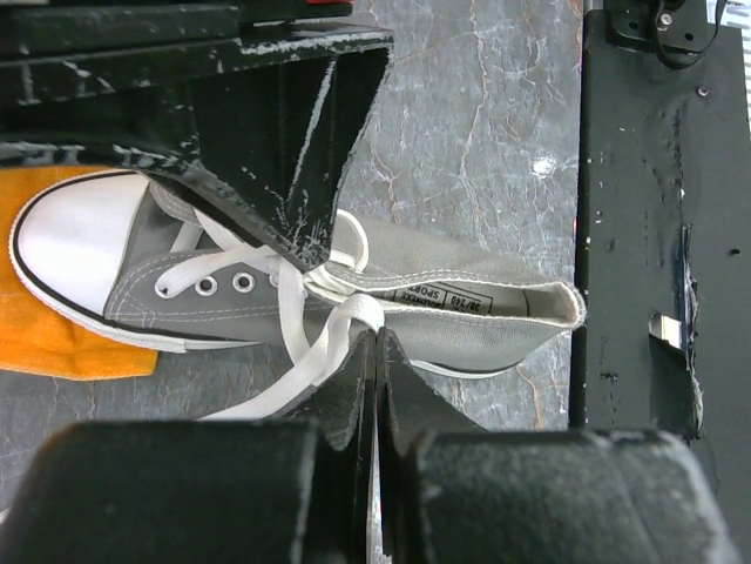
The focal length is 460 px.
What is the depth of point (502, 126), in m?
0.29
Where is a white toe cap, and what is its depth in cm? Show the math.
Position in the image: (74, 232)
Edge pixels: (54, 290), (92, 175)
Span in pixels = √((92 - 54)² + (290 - 175)²) = 121 px
True span ≈ 5.6 cm
Distance from the camera = focal length · true span / span in pixels = 460 · 5.6 / 121 = 21.3 cm
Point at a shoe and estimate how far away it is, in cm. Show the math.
Position in the image: (110, 249)
Edge pixels: (11, 253), (531, 350)
Span in pixels = √((531 - 11)² + (350 - 253)²) = 529 px
True span ≈ 23.2 cm
Distance from the camera = focal length · true span / span in pixels = 460 · 23.2 / 529 = 20.2 cm
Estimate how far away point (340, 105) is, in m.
0.13
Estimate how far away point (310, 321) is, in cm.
19.5
